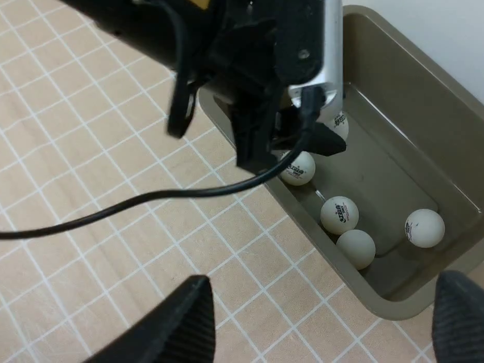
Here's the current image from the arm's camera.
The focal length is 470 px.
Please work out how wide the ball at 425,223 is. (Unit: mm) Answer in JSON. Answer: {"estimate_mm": 39}
